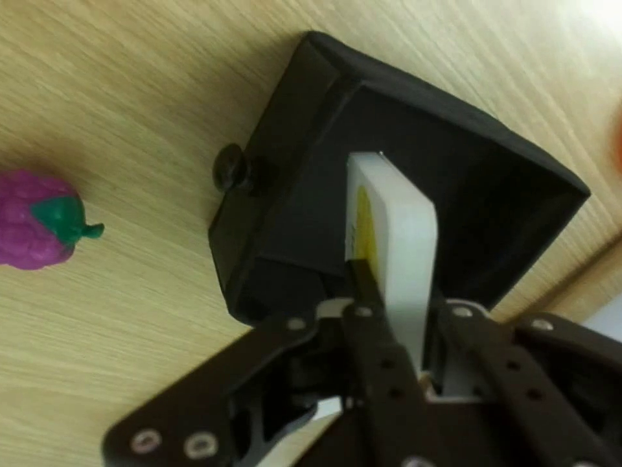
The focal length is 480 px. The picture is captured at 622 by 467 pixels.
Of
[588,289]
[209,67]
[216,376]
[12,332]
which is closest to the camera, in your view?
[216,376]

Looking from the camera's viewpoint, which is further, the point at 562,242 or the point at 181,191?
the point at 562,242

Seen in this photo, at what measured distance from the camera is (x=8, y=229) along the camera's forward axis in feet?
0.666

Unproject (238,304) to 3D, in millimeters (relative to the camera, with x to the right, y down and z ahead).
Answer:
(-35, 35, 232)

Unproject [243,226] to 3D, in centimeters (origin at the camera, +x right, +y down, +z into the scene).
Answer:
(-3.1, -0.3, 22.0)

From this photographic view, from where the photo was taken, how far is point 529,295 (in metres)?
0.415

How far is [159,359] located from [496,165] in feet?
0.857

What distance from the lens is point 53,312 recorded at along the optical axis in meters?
0.286

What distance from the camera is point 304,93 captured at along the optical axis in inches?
7.85

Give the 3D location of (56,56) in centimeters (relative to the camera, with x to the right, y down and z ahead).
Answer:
(-11.2, -7.8, 20.8)

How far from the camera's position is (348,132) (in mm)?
261

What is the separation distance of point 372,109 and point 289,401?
0.582ft

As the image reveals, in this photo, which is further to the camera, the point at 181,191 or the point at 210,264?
the point at 210,264

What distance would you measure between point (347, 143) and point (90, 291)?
176 mm

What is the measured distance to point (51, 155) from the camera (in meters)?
0.231

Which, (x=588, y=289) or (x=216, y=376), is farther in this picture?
(x=588, y=289)

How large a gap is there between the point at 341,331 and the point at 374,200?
1.76 inches

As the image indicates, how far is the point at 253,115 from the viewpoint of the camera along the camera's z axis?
247 millimetres

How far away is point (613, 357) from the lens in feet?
0.354

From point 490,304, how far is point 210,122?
7.67 inches

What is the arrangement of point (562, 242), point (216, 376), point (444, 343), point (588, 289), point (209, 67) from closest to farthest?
point (216, 376) < point (444, 343) < point (209, 67) < point (562, 242) < point (588, 289)

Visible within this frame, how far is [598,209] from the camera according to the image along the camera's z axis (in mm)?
369

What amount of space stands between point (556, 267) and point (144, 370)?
33.7cm
